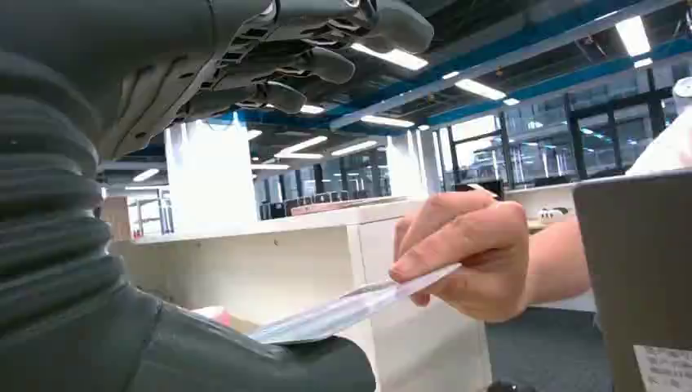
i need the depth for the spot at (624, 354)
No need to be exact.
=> 0.20 m
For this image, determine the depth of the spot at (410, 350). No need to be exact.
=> 0.32 m
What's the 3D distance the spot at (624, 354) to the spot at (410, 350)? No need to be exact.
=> 0.17 m
